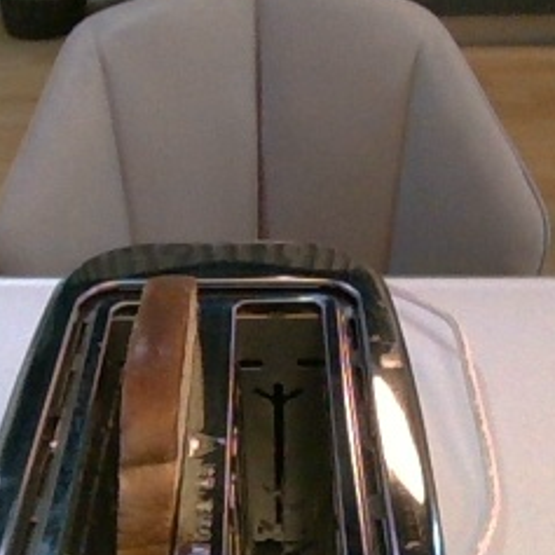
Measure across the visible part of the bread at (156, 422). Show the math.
Physical size ≈ 2.1 cm
Edges: (121, 420), (187, 425)
Size in pixels = sqrt((187 - 121)^2 + (425 - 420)^2) = 66 px
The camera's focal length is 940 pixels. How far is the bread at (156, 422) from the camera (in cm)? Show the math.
Depth = focal length * physical size / size in pixels = 940 * 2.1 / 66 = 29.9 cm
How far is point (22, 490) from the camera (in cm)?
31.7
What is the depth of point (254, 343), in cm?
41.7
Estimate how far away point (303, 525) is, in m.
0.468
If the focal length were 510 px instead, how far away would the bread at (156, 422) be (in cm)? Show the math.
Depth = focal length * physical size / size in pixels = 510 * 2.1 / 66 = 16.2 cm
